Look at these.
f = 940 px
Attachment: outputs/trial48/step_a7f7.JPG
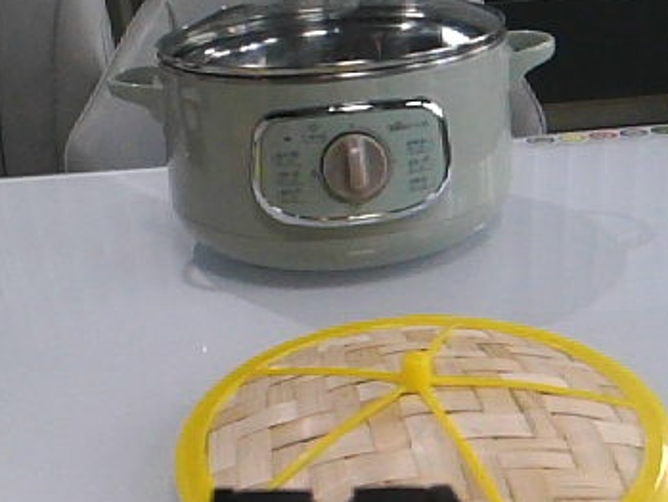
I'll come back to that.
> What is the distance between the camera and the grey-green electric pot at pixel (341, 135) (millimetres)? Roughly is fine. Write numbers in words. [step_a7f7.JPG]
five hundred sixty-two millimetres
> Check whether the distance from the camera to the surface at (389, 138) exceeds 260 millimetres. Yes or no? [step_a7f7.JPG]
yes
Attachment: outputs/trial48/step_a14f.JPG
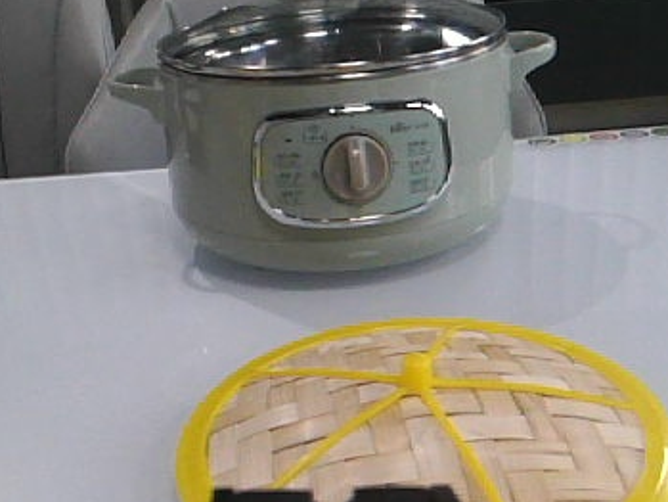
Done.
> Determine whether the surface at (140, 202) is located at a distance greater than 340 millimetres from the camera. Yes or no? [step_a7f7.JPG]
yes
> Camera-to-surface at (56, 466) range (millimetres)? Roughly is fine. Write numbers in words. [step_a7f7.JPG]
four hundred fifty-one millimetres
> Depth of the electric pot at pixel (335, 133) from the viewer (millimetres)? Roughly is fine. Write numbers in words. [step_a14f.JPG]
five hundred sixty-three millimetres
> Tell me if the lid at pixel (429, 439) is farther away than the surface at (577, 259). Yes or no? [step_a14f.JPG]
no
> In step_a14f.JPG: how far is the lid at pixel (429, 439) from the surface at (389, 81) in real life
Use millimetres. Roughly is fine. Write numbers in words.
two hundred fifty-two millimetres
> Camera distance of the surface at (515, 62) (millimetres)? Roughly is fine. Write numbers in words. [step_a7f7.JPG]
six hundred fifty-six millimetres
